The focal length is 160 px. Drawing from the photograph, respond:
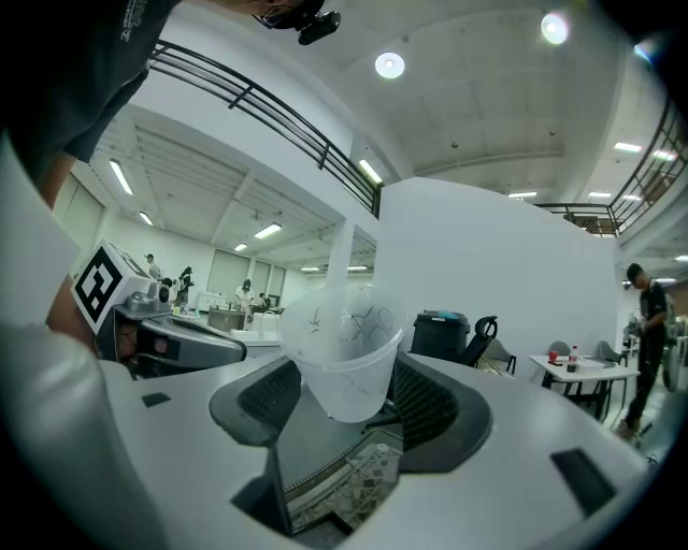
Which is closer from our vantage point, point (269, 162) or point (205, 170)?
point (269, 162)

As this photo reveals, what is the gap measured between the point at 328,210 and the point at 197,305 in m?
5.48

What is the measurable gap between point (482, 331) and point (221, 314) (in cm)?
410.8

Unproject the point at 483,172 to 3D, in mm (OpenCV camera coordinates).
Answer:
(4701, -3492, 3990)

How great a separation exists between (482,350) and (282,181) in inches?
94.72

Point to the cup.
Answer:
(344,356)

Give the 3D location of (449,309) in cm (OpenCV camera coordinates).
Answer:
(145.5, 48.1, 200.6)

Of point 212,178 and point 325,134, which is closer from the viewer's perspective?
point 212,178

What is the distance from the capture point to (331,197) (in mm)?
2195

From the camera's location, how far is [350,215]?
2.51 meters

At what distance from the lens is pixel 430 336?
150.1 cm

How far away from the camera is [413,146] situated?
13.731 ft

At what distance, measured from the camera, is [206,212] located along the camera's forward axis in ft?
9.62

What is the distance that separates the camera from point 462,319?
54.23 inches

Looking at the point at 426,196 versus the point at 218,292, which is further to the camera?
the point at 218,292

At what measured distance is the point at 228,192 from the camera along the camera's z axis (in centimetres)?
231.9

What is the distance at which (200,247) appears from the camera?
4.37m

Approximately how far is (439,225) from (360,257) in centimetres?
266.1

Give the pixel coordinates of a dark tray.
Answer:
(306, 457)
